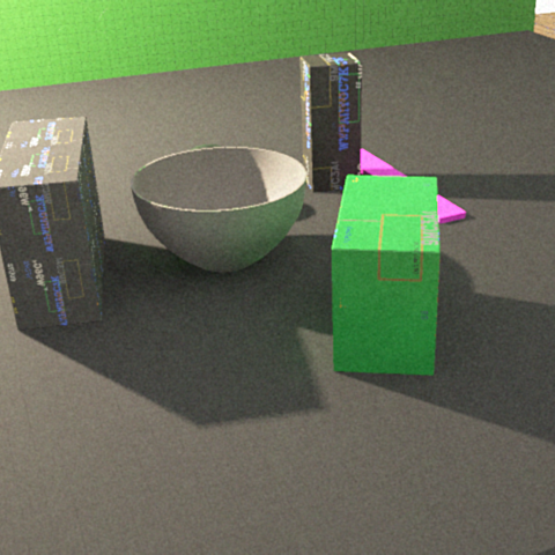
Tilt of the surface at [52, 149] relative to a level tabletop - 0 degrees
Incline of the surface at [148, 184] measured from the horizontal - 80 degrees
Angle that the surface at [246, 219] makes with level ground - 84 degrees
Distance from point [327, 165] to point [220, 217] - 22 cm
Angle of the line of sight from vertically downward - 62 degrees
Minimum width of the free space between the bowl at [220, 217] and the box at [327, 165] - 8 cm
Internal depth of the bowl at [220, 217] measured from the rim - 6 cm
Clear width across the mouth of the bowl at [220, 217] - 13 cm
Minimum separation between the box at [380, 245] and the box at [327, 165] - 18 cm
